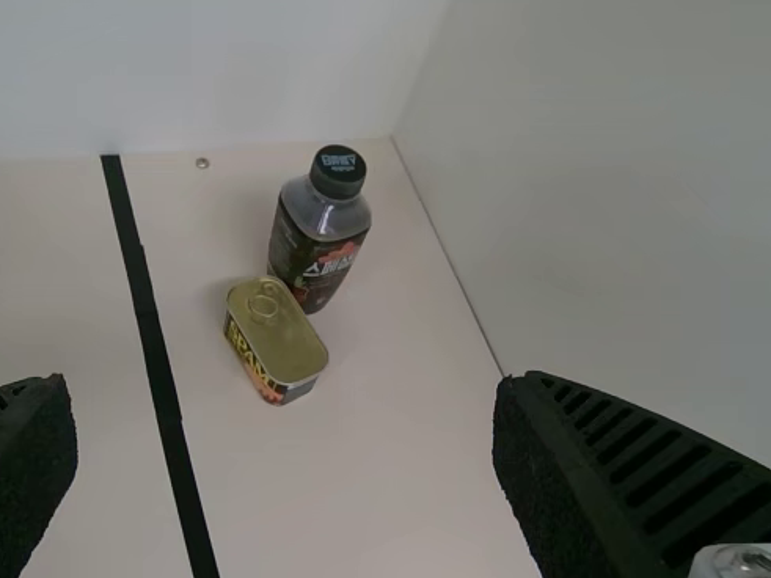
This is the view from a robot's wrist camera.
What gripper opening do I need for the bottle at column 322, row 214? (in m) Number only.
0.071
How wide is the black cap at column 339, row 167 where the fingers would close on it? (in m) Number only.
0.037
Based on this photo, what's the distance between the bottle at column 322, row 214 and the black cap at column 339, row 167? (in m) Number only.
0.037
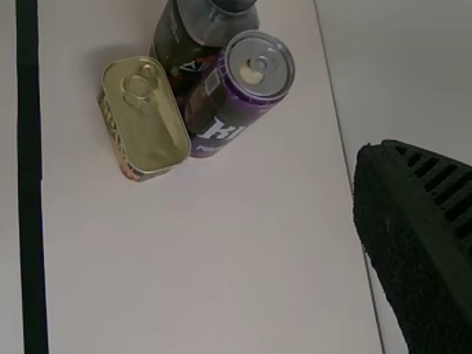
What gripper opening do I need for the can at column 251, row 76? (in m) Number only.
0.049
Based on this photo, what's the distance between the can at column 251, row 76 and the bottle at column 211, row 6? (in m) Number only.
0.063
